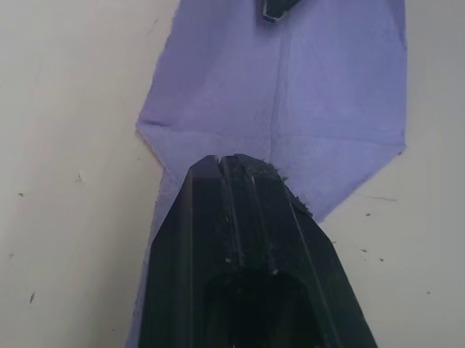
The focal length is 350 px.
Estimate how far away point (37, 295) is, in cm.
9.7
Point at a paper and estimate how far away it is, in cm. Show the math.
Position in the image: (300, 93)
Edge pixels: (152, 83), (405, 83)
Span in the image = 405 - 152 = 253 px
Actual span ≈ 8.3 cm
Depth = focal length * actual span / span in the image = 350 * 8.3 / 253 = 11.5 cm
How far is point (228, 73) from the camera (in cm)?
11.2
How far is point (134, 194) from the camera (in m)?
0.104
